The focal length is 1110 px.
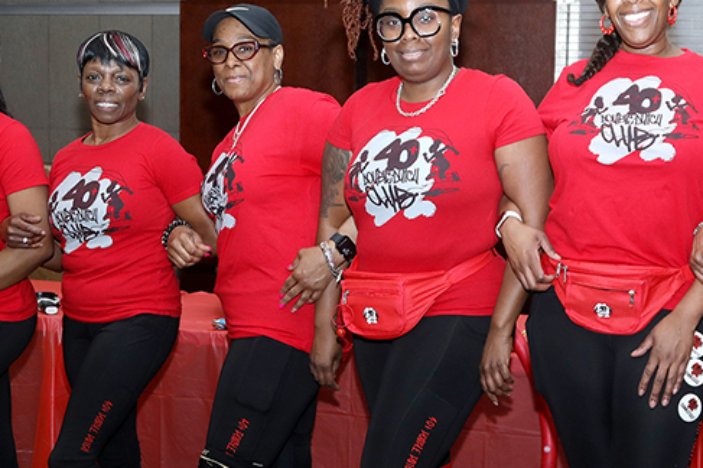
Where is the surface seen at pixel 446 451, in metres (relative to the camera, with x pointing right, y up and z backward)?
(0.21, -0.47, -2.39)

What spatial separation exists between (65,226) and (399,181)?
3.22 ft

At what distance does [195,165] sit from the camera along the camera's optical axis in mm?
2979

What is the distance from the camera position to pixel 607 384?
2.15m

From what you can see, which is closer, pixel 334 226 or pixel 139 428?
pixel 334 226

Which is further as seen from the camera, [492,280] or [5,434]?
[5,434]

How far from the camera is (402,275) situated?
95.2 inches

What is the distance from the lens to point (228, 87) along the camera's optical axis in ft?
9.19

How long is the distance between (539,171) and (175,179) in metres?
1.03

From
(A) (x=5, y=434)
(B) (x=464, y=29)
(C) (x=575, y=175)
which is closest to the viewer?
(C) (x=575, y=175)

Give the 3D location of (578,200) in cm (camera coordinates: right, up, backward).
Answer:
(45, 7, -218)

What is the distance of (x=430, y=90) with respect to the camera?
95.8 inches

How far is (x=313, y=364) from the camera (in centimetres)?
261

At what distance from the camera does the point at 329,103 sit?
279cm

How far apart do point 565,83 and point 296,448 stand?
1190 mm

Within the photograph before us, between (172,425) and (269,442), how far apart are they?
1.05 metres

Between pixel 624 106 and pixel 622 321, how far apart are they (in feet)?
1.38

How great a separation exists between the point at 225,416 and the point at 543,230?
89 cm

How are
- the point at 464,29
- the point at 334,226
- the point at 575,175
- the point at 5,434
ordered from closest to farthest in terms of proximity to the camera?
the point at 575,175 → the point at 334,226 → the point at 5,434 → the point at 464,29

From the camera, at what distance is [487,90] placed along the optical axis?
236 cm

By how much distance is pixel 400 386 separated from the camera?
93.4 inches

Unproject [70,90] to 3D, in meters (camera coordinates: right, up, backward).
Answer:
(-1.52, 0.78, -6.41)

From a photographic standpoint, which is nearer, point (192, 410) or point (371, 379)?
point (371, 379)
